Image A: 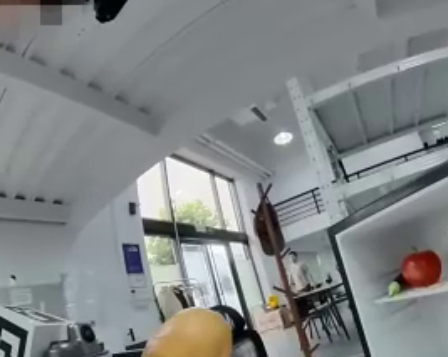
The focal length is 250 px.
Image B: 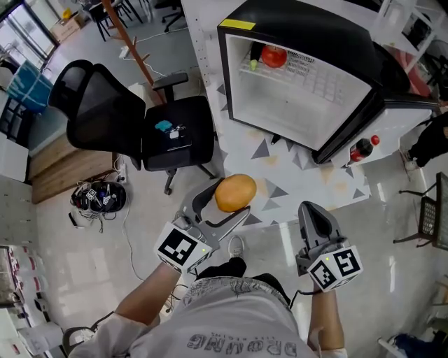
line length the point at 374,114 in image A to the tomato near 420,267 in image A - 0.99 m
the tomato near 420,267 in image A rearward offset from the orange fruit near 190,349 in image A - 0.17 m
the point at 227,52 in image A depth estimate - 1.96 m
